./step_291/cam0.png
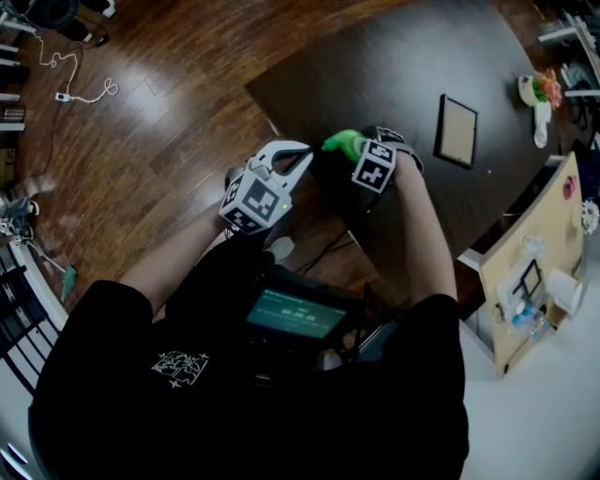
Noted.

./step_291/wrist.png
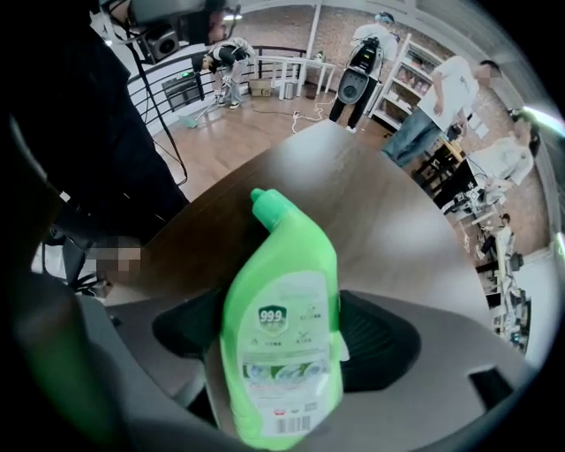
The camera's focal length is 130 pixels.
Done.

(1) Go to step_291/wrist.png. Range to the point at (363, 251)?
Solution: 0.14 metres
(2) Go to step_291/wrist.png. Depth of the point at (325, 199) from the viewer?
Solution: 0.16 metres
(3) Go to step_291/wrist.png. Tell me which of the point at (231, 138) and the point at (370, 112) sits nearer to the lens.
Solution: the point at (231, 138)
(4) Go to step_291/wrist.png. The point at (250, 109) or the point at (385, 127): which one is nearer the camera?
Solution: the point at (250, 109)
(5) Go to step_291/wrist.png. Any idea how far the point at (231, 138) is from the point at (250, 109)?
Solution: 0.80 metres
